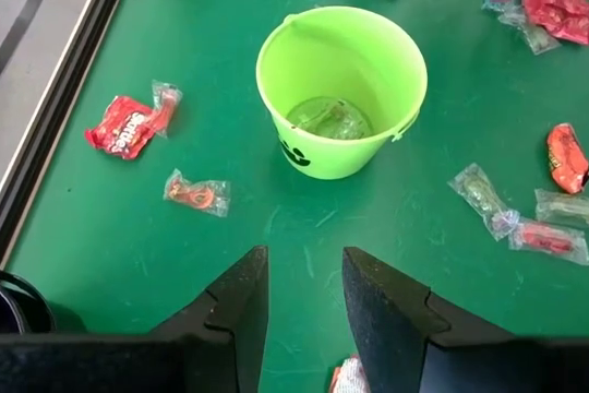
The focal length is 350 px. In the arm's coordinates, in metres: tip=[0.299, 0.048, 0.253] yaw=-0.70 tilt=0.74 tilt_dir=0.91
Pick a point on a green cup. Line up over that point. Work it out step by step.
Green cup: pixel (338, 54)
Going straight down, the gripper lands at: (295, 319)
Error right in the image ≈ 0.050 m
Error up in the image ≈ 0.259 m
Image right, in the arm's axes = (cos(yaw), sin(yaw)) = (cos(-0.70), sin(-0.70)) = (0.765, -0.644)
Image up, in the arm's axes = (-sin(yaw), cos(yaw)) = (0.644, 0.765)
Move = error right × image right + error up × image up = 0.050 × (0.765, -0.644) + 0.259 × (0.644, 0.765) = (0.205, 0.166) m
Goal = tip + move = (0.299, 0.048) + (0.205, 0.166) = (0.504, 0.214) m
Distance to move = √(0.205² + 0.166²) = 0.264 m
Lined up already (within 0.02 m)? 0.264 ≥ 0.02, so no
